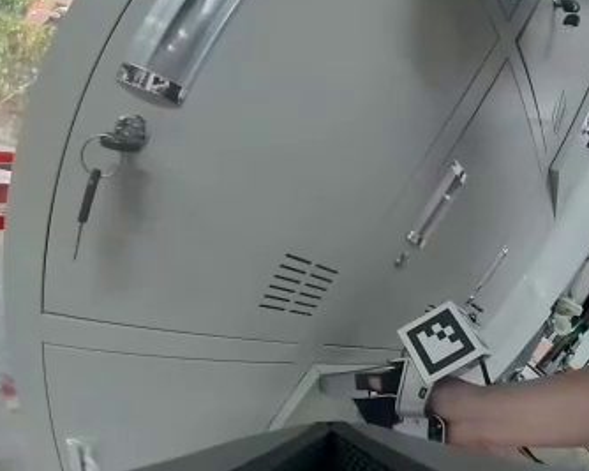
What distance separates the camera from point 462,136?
0.266 m

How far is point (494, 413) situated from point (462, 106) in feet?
1.014

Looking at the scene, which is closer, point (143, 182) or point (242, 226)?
point (143, 182)

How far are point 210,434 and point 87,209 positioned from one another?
332 millimetres

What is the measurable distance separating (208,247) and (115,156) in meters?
0.091

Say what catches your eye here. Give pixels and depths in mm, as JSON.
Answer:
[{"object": "small door", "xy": [313, 394], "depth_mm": 332}, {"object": "hanging key", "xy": [94, 177], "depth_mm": 122}]

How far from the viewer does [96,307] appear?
0.177 m

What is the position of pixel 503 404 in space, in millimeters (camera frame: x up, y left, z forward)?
(-143, -186, 162)

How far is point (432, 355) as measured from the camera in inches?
8.41

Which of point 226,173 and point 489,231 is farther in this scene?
point 489,231

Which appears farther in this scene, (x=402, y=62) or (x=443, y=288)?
(x=443, y=288)

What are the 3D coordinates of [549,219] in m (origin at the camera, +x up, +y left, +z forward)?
(0.072, -0.633, 0.511)

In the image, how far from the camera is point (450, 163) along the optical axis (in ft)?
0.906

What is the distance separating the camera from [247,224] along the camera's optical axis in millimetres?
210

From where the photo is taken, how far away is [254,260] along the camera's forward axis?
0.226m

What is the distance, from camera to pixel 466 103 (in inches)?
9.74

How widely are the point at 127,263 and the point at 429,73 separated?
0.296m

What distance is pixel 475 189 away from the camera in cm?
31.7
